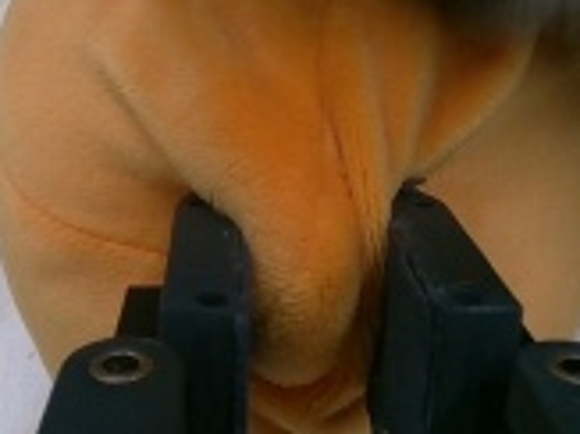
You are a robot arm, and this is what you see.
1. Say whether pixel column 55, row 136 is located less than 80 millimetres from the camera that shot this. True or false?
False.
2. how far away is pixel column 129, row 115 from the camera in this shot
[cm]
Approx. 9.4 centimetres.
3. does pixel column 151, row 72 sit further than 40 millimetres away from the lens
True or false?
True.
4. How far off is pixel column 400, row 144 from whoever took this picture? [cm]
Approx. 9.5 centimetres.
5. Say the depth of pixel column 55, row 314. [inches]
Approx. 4.7 inches.
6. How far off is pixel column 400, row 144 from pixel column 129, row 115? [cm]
Approx. 3.3 centimetres.
